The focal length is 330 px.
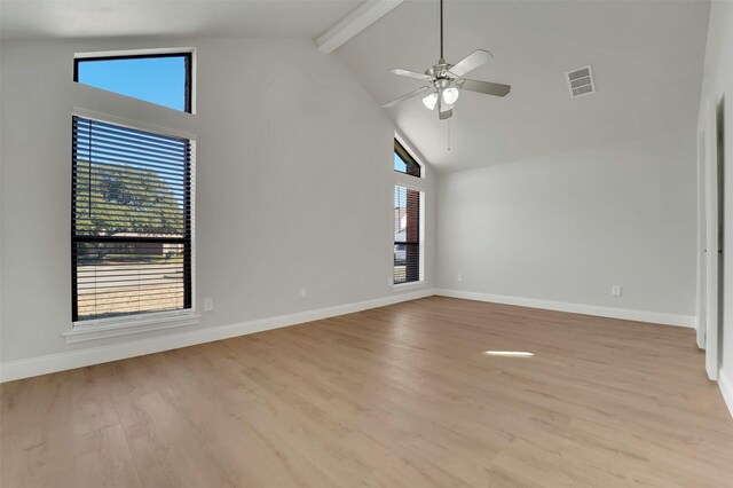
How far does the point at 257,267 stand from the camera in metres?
3.92

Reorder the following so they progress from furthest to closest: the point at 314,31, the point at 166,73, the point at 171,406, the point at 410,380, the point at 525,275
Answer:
1. the point at 525,275
2. the point at 314,31
3. the point at 166,73
4. the point at 410,380
5. the point at 171,406

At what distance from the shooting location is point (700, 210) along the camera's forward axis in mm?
3094

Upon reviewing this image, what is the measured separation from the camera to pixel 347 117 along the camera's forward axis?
5.00 m

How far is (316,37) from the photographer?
14.5 ft

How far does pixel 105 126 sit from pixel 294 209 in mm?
2026

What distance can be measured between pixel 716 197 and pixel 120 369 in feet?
15.6

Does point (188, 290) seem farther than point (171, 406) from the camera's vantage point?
Yes

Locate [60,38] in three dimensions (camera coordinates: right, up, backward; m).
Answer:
(-2.45, 1.64, -2.65)

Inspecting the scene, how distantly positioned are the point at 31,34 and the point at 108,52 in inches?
21.5

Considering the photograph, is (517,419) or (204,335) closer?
(517,419)

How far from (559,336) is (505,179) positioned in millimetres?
2997

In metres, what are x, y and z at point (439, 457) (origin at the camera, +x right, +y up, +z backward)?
(0.35, -1.04, -1.61)

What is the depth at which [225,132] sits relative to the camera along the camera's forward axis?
367 centimetres

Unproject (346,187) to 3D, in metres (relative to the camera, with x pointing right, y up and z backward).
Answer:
(-0.30, 0.85, -4.96)

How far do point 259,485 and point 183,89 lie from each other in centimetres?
370

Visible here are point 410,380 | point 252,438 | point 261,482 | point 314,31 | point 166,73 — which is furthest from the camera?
point 314,31

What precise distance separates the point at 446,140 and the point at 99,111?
185 inches

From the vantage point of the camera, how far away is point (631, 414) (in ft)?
6.63

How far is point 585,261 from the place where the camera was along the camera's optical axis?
495 cm

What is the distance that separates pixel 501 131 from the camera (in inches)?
201

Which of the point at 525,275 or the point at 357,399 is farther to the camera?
the point at 525,275

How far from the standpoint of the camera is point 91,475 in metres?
1.49
